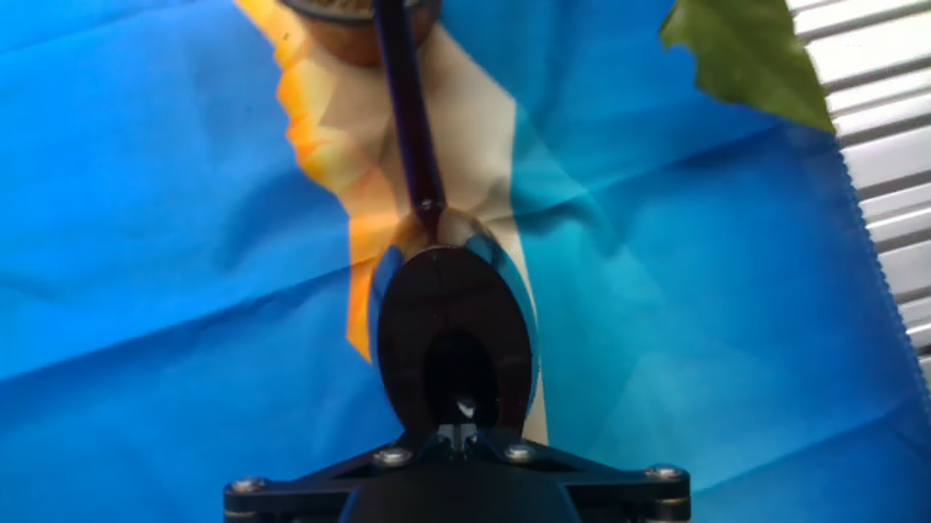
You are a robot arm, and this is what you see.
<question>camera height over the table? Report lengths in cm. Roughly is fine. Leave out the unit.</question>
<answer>46</answer>
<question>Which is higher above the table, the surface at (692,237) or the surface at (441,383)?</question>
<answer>surface at (441,383)</answer>
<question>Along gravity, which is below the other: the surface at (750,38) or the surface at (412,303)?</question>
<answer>surface at (750,38)</answer>
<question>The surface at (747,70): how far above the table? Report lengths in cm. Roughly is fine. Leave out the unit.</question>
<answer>6</answer>
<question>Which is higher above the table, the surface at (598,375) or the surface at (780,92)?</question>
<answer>surface at (780,92)</answer>
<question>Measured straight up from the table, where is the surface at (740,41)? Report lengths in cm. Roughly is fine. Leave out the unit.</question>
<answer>6</answer>
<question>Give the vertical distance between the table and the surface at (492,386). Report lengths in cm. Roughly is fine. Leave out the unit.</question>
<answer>13</answer>
